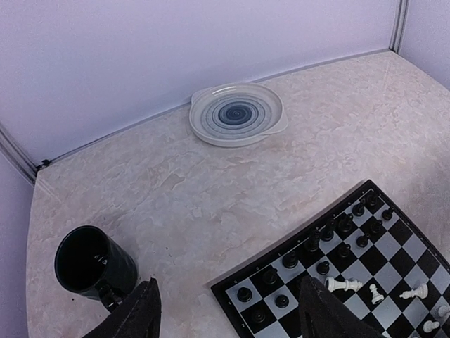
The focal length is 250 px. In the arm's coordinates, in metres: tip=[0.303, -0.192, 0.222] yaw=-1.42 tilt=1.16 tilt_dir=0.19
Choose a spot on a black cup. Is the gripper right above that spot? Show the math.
Black cup: pixel (94, 269)
Going straight down, the gripper lands at: (248, 326)
Offset right in the image: about -0.216 m
Offset up in the image: about 0.070 m
Image right, in the arm's axes = (cos(yaw), sin(yaw)) = (cos(-1.42), sin(-1.42)) = (0.150, -0.989)
Image up, in the arm's axes = (-sin(yaw), cos(yaw)) = (0.989, 0.150)
Move = offset right * image right + offset up * image up = -0.216 * (0.150, -0.989) + 0.070 * (0.989, 0.150) = (0.037, 0.224) m
Target = tip + move = (0.303, -0.192) + (0.037, 0.224) = (0.340, 0.032) m
Length of the move = sqrt(0.037^2 + 0.224^2) = 0.227 m
Lined up (within 0.02 m)? 0.227 >= 0.02, so no
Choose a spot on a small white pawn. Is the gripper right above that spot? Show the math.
Small white pawn: pixel (377, 297)
Going straight down, the gripper lands at: (248, 326)
Offset right in the image: about 0.153 m
Offset up in the image: about 0.008 m
Image right, in the arm's axes = (cos(yaw), sin(yaw)) = (cos(-1.42), sin(-1.42)) = (0.150, -0.989)
Image up, in the arm's axes = (-sin(yaw), cos(yaw)) = (0.989, 0.150)
Move = offset right * image right + offset up * image up = 0.153 * (0.150, -0.989) + 0.008 * (0.989, 0.150) = (0.031, -0.150) m
Target = tip + move = (0.303, -0.192) + (0.031, -0.150) = (0.334, -0.342) m
Length of the move = sqrt(0.031^2 + (-0.150)^2) = 0.153 m
Lined up (within 0.02 m)? 0.153 >= 0.02, so no
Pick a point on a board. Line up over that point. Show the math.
Board: pixel (399, 260)
Going straight down, the gripper lands at: (248, 326)
Offset right in the image: about 0.204 m
Offset up in the image: about 0.050 m
Image right, in the arm's axes = (cos(yaw), sin(yaw)) = (cos(-1.42), sin(-1.42)) = (0.150, -0.989)
Image up, in the arm's axes = (-sin(yaw), cos(yaw)) = (0.989, 0.150)
Move = offset right * image right + offset up * image up = 0.204 * (0.150, -0.989) + 0.050 * (0.989, 0.150) = (0.080, -0.194) m
Target = tip + move = (0.303, -0.192) + (0.080, -0.194) = (0.383, -0.386) m
Length of the move = sqrt(0.080^2 + (-0.194)^2) = 0.210 m
Lined up to begin with (within 0.02 m)? 0.210 >= 0.02, so no
